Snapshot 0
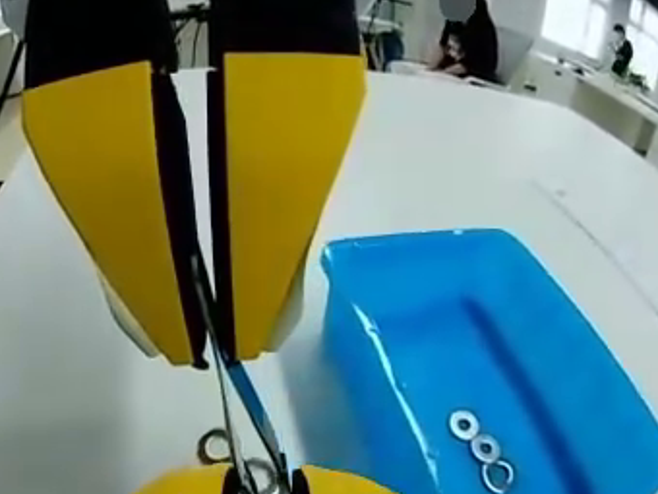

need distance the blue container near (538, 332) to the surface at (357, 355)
11 cm
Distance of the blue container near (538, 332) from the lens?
20 cm
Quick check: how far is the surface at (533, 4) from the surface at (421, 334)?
473 cm
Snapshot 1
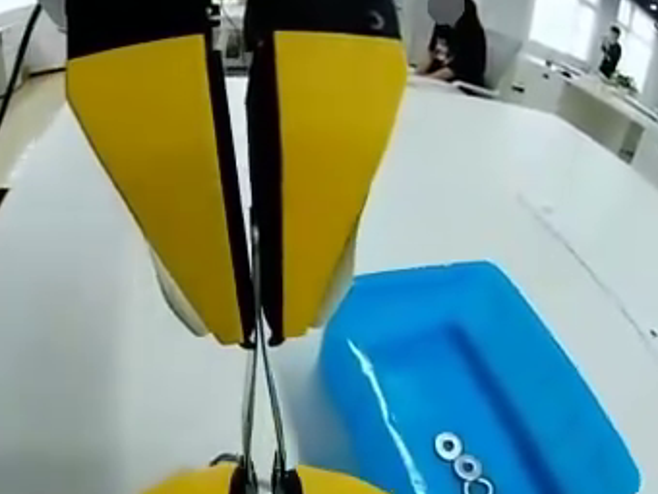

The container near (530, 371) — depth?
21 cm
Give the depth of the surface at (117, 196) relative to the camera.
34 cm
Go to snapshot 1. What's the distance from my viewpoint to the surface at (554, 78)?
257 cm
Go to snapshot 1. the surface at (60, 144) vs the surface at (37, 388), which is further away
the surface at (60, 144)
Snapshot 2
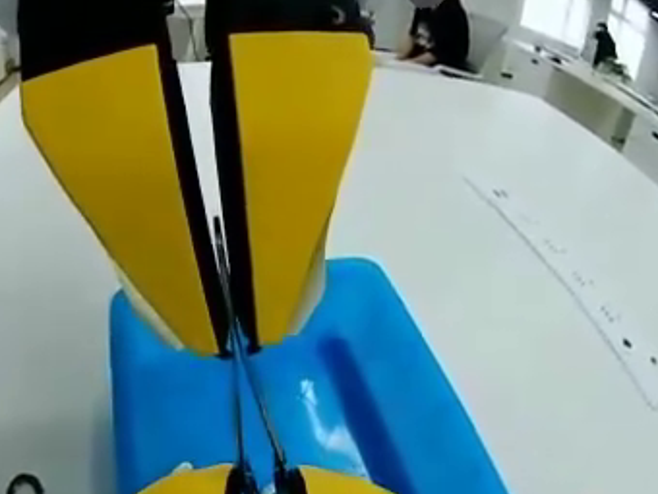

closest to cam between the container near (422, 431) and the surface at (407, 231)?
the container near (422, 431)
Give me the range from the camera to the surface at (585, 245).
36 cm
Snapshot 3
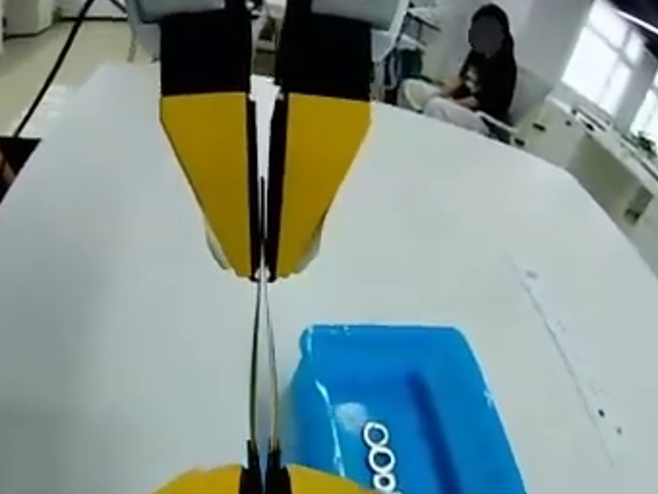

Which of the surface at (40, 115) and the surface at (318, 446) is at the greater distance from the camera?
the surface at (40, 115)
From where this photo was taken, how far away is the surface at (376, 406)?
27 cm
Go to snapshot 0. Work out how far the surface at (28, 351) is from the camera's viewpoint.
17 cm
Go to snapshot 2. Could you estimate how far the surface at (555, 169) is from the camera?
51 cm
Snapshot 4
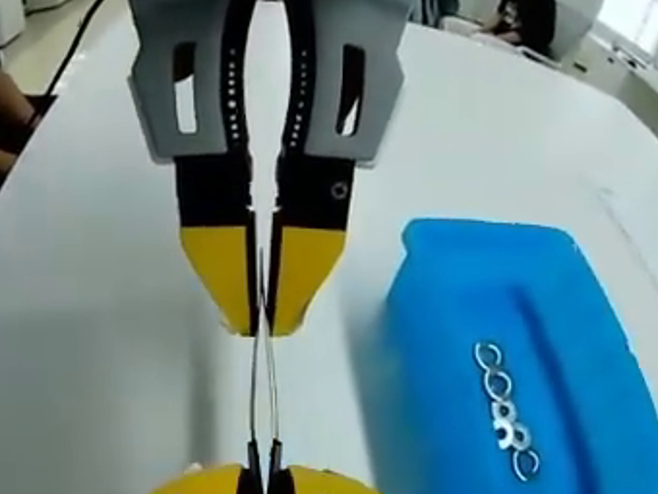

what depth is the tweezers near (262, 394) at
17 cm
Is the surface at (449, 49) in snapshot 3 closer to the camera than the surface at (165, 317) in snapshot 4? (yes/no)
no
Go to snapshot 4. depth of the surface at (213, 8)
10 cm
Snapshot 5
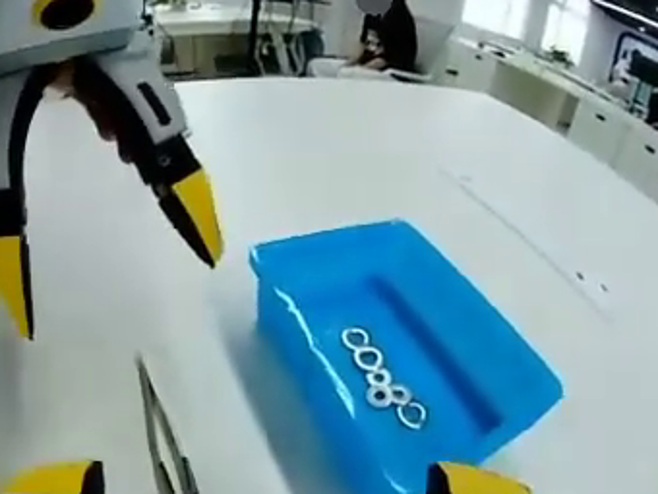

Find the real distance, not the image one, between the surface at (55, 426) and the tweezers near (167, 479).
7 cm
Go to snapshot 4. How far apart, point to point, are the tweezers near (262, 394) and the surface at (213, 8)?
15 cm
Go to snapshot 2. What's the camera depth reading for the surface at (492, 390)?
21 cm
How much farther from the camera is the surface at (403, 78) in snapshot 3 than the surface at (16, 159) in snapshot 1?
57 cm
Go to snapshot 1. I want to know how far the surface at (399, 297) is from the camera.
23 cm
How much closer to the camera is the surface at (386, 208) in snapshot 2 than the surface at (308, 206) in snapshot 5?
6 cm
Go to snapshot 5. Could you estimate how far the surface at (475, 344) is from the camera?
24 cm
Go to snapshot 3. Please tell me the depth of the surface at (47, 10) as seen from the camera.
284 cm
